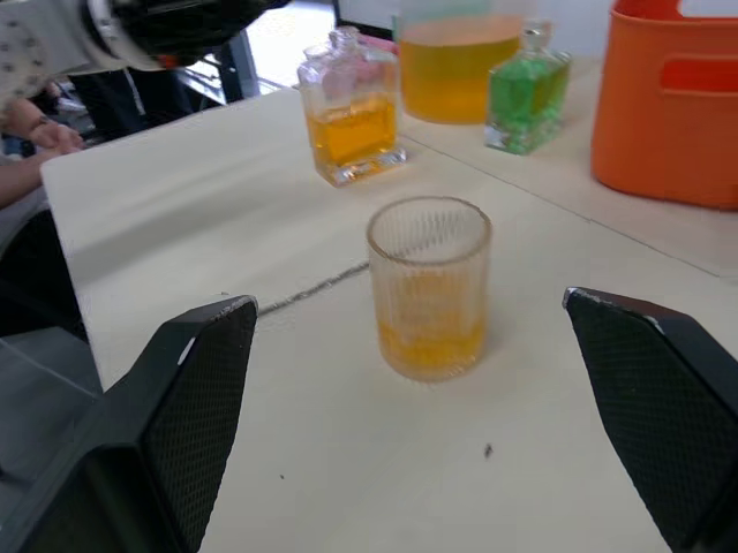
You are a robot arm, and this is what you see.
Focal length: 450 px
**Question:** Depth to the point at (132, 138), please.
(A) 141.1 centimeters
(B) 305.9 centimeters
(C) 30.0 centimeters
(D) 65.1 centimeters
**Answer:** (D)

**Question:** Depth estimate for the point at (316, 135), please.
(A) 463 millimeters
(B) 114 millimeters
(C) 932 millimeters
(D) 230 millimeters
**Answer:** (A)

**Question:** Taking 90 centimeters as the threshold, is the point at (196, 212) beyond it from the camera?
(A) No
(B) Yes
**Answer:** (A)

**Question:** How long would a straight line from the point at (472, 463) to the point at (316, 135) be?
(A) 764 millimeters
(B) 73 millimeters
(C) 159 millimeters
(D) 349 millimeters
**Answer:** (D)

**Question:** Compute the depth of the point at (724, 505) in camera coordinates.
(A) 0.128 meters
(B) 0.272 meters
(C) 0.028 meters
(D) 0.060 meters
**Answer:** (D)

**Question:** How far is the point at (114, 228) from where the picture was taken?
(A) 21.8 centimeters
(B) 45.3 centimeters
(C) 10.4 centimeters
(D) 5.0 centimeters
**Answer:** (B)

